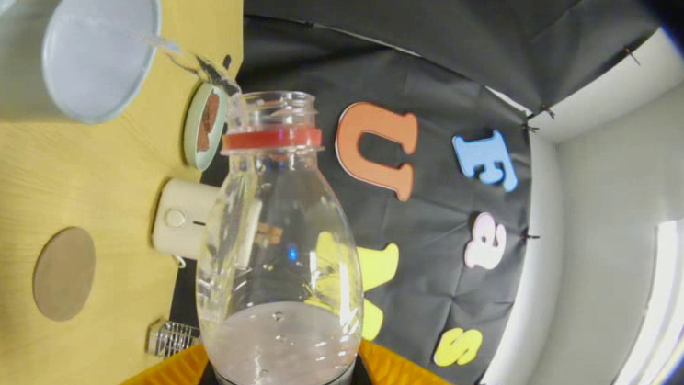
distance the round dish at pixel x=204, y=124 and the round brown coaster at pixel x=64, y=273 Answer: 378 millimetres
Estimate depth: the round brown coaster at pixel x=64, y=273. Answer: 186 millimetres
Check whether the distance from the camera to the round dish at pixel x=204, y=124 is below 600 millimetres. (Y/N) Answer: Y
Would you say the small white box at pixel x=181, y=218 sits under 800 millimetres away from the camera? (Y/N) Answer: Y
Is pixel x=335, y=146 or pixel x=219, y=169 the nearer one? Answer: pixel x=219, y=169
Which one is farther, camera-wise: pixel x=108, y=355 or pixel x=393, y=363? Answer: pixel x=108, y=355
Pixel x=108, y=355 is how far from the small white box at pixel x=181, y=218? Answer: 278 millimetres
